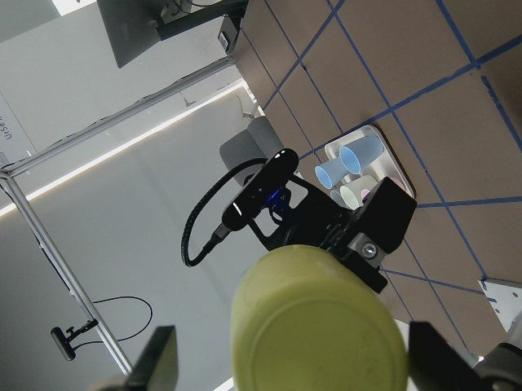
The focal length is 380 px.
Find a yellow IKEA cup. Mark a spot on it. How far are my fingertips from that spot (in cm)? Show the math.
Where the fingertips would meet: at (290, 331), depth ≈ 16.0 cm
Yellow IKEA cup: at (312, 329), depth ≈ 14.2 cm
Forward = object depth - fingertip depth = 14.2 - 16.0 = -1.8 cm
Right of the fingertips ≈ 0.7 cm
Down from the fingertips ≈ -0.7 cm
Straight-line distance = √(forward² + right² + down²) = √((-1.8)² + 0.7² + (-0.7)²) = 2.1 cm
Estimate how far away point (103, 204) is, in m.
2.439
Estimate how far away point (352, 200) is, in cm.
102.5
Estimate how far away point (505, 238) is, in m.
0.722
